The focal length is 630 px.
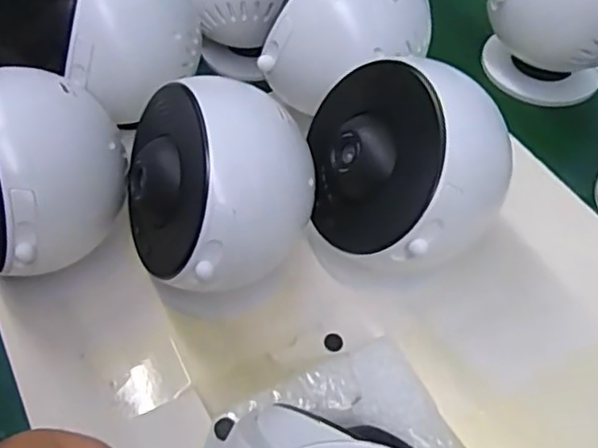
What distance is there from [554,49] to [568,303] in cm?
17.1

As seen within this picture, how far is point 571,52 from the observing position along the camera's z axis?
418 mm

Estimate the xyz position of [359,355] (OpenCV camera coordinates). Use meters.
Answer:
(0.029, 0.064, 0.310)

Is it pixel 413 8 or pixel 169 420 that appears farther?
pixel 413 8

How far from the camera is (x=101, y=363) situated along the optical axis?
1.121 ft

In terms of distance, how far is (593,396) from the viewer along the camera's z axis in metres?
0.337

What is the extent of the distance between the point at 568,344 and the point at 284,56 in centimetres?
22.5

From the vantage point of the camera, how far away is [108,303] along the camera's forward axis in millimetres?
367

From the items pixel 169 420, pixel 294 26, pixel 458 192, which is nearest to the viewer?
pixel 458 192

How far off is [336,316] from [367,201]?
3.17 inches

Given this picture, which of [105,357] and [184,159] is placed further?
[105,357]

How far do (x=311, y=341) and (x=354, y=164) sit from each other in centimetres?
10.5

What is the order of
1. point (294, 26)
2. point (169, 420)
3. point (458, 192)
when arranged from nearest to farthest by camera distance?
point (458, 192)
point (169, 420)
point (294, 26)

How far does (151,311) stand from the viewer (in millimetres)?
375

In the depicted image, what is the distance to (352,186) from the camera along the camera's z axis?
31.6cm

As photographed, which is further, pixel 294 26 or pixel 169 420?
pixel 294 26

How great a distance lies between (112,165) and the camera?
1.052ft

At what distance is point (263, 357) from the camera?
13.52 inches

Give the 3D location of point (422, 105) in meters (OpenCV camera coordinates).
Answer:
(0.058, -0.056, 0.299)

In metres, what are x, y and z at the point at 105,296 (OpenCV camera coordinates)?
(-0.116, 0.044, 0.368)

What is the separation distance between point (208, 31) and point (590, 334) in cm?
30.4

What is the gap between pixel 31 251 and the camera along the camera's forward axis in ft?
0.961

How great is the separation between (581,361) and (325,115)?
190mm
